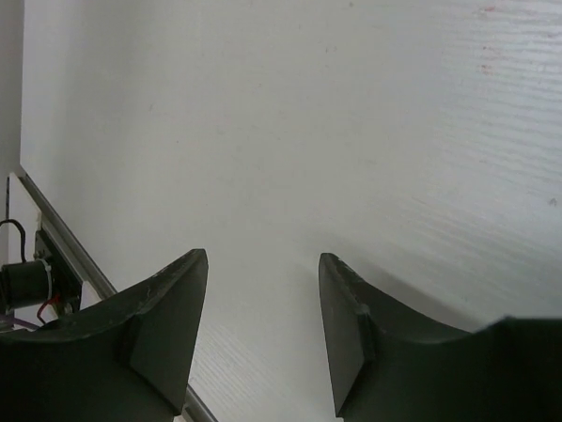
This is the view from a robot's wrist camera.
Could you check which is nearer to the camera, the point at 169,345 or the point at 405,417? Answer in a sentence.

Weighing the point at 169,345 against the point at 405,417 for camera distance, the nearer is the point at 405,417.

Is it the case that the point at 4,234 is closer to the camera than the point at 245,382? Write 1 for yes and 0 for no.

0

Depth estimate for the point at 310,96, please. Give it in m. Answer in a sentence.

Seen from the camera, the point at 310,96 lies at a depth of 0.202 metres.

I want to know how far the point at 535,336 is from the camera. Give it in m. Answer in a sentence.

Measured from the camera, the point at 535,336 is 0.034 metres away.

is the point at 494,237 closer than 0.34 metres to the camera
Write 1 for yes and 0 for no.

1

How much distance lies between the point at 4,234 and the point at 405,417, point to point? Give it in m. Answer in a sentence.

The real-world distance between the point at 4,234 and the point at 405,417 is approximately 0.833 metres.

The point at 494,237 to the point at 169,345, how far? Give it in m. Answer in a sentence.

distance from the point at 494,237 to the point at 169,345 is roughly 0.126 metres

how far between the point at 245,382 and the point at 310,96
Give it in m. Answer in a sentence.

Measured point to point, the point at 245,382 and the point at 310,96 are 0.194 metres apart.

